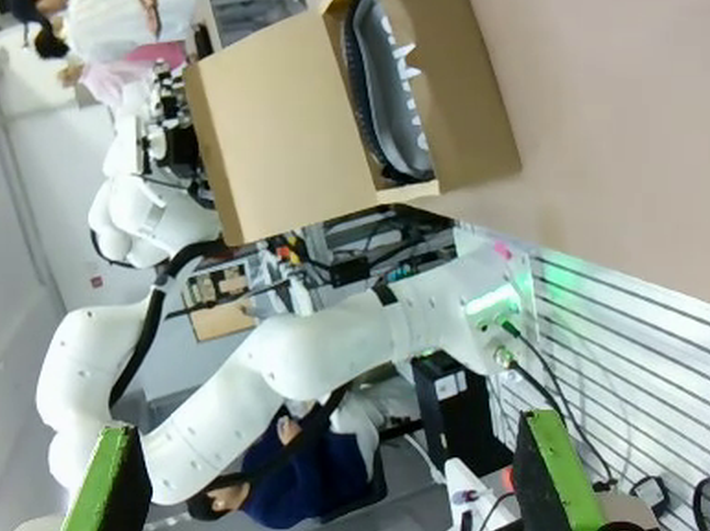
Relative to the camera, the box @ (427, 68) sits at a depth of 60 cm.
Pixel (480, 429) appears at a camera distance of 258 cm.
From the viewpoint, pixel (372, 241) is farther than pixel (492, 269) by approximately 205 cm.
